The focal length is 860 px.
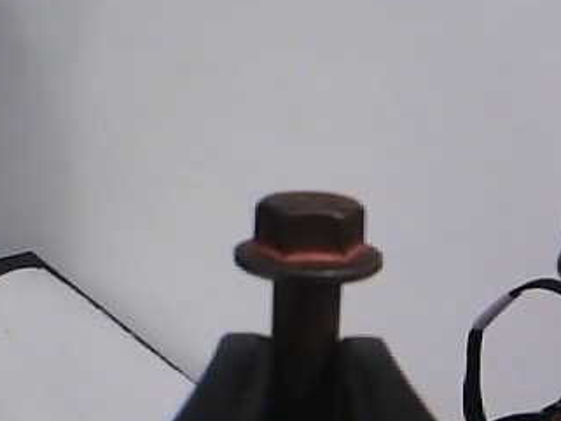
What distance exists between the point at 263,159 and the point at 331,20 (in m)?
0.139

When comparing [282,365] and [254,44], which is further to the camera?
[254,44]

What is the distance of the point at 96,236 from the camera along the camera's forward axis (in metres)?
0.844

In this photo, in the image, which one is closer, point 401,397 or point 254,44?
point 401,397

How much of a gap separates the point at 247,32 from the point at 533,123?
25.6cm

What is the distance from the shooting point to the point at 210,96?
776mm

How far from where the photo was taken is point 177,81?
78.4 centimetres

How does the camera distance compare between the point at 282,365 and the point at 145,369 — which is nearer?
the point at 282,365

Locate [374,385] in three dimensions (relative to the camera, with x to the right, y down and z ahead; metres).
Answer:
(0.011, 0.020, 0.100)

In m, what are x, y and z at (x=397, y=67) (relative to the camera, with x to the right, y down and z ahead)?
(0.098, -0.120, 0.712)

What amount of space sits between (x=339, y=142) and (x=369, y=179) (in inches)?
1.60

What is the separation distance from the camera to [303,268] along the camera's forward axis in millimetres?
107

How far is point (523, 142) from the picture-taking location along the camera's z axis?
68.9cm

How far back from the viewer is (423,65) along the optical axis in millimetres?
704

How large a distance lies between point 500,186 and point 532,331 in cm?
12.2

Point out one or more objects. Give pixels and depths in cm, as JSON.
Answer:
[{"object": "bolt", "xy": [308, 241], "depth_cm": 11.0}]

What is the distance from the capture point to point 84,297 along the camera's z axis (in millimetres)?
864

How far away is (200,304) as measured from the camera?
0.821 m
